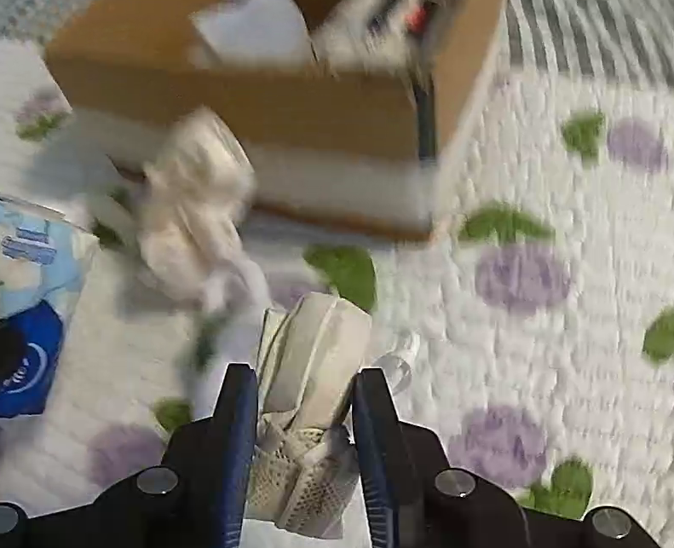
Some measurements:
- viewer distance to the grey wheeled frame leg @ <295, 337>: Not in frame.
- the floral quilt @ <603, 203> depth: 26.1 centimetres.
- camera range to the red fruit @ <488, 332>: Not visible.
